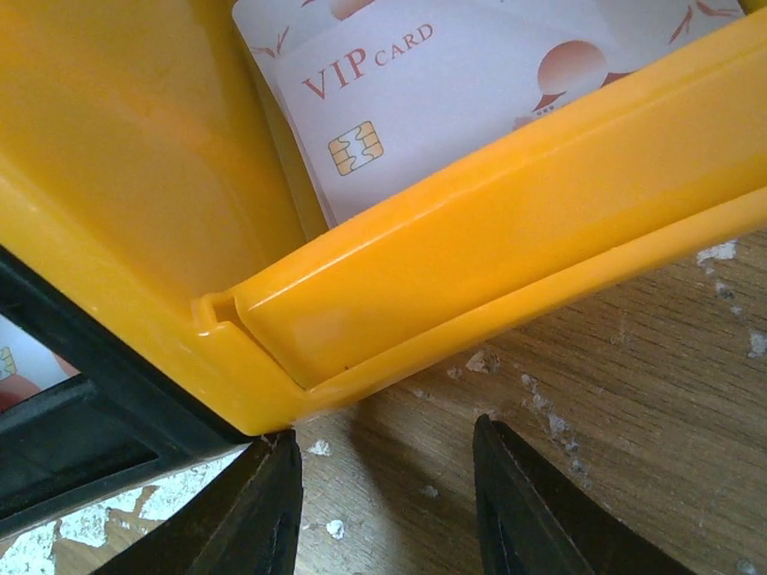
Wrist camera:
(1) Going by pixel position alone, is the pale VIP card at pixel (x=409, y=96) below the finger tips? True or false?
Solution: false
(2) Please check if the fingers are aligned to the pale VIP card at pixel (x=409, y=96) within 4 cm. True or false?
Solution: false
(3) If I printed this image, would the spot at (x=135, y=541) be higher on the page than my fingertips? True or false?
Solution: false
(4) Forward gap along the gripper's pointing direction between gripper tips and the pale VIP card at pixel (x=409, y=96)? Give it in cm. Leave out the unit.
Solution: 3.7
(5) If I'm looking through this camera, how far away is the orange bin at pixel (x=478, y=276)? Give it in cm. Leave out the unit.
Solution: 6.7
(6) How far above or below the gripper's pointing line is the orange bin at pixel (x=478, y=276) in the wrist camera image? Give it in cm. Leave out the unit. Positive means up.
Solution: +4.4
